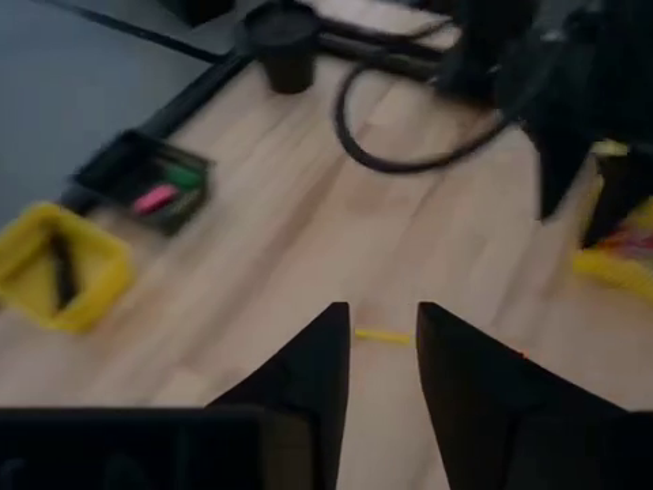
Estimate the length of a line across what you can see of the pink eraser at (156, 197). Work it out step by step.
Real span ≈ 5.9 cm
Edges: (135, 212), (173, 186)
Apparent span = √((173 - 135)² + (212 - 186)²) = 46 px
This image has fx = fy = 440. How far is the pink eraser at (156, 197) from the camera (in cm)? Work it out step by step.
Distance from the camera = focal length · real span / apparent span = 440 · 5.9 / 46 = 56.4 cm
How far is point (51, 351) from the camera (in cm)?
47.7
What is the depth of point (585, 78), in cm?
24.3
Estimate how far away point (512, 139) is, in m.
0.630
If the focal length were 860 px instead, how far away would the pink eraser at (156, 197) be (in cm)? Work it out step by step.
Distance from the camera = focal length · real span / apparent span = 860 · 5.9 / 46 = 110.3 cm
